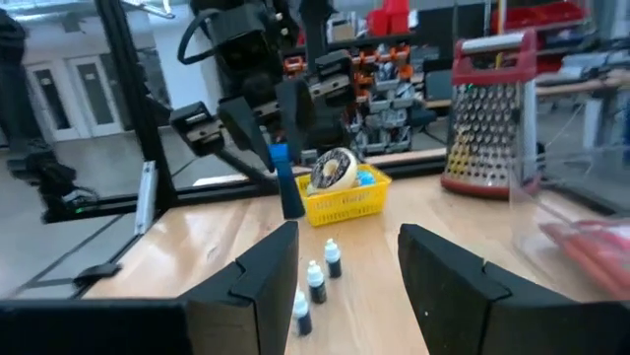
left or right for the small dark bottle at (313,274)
Left.

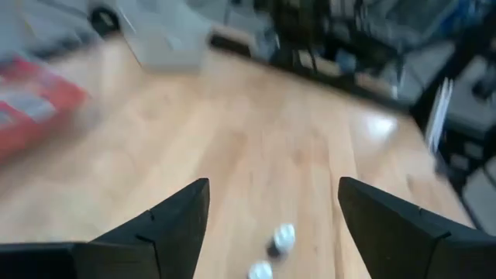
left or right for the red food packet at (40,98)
Left.

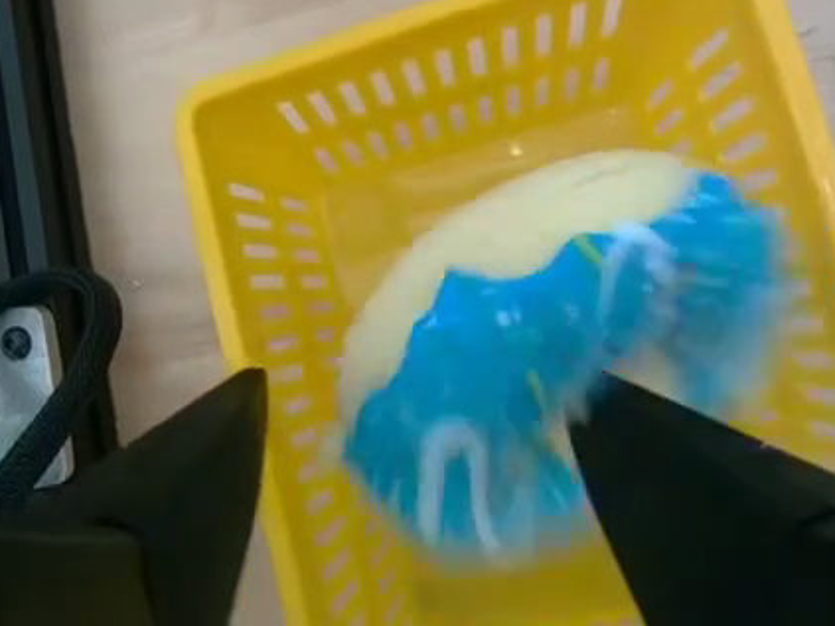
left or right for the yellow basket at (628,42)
Right.

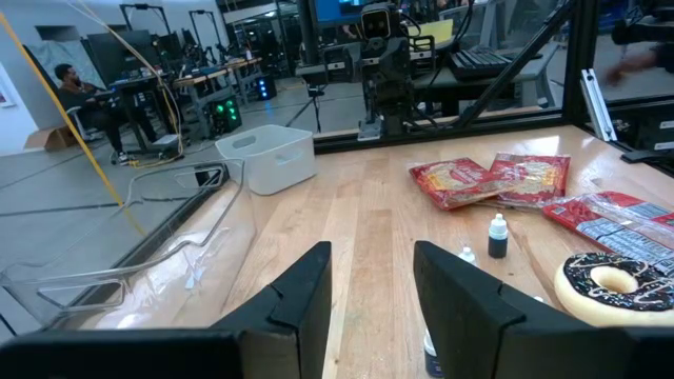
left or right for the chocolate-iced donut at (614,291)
Right.

